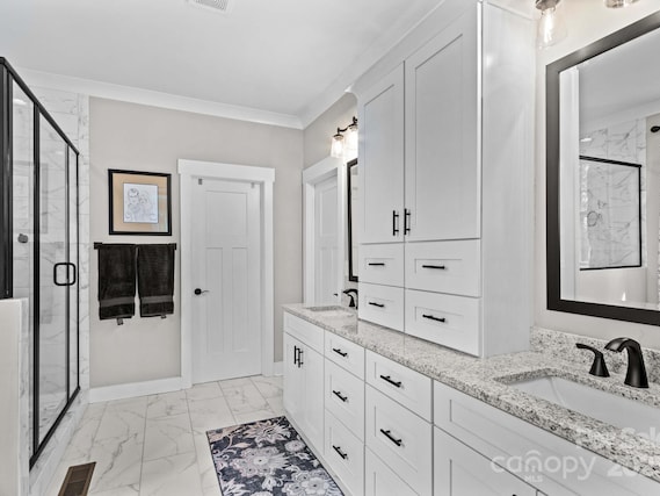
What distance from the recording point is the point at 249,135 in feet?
12.7

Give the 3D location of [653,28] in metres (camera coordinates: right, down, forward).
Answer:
(1.08, -0.73, 1.29)

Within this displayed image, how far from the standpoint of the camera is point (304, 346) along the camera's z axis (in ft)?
8.28

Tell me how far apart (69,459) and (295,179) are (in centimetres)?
296

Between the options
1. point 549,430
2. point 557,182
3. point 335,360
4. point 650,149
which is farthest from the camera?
point 335,360

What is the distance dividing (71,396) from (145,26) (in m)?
2.76

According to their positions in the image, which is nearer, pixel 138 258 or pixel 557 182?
pixel 557 182

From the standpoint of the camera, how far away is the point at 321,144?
12.0ft

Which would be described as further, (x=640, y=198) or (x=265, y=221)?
(x=265, y=221)

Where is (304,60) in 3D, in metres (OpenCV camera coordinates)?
(-0.19, -1.41, 2.87)

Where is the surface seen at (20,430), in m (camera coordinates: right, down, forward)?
(-1.45, 0.85, 1.76)

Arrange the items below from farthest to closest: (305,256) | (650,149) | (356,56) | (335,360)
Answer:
(305,256) > (356,56) > (335,360) > (650,149)

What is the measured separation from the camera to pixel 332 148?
309 centimetres

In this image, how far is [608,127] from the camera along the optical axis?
1.45m

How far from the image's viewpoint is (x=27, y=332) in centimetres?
192

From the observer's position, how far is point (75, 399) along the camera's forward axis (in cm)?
302

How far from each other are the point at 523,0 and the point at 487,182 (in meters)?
0.83

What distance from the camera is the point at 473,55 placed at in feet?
5.15

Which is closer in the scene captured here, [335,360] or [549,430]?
[549,430]

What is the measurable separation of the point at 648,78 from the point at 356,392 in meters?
1.71

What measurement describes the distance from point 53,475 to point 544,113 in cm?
322

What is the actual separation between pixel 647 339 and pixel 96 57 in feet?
11.8

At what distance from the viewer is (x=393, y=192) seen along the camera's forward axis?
6.76 ft
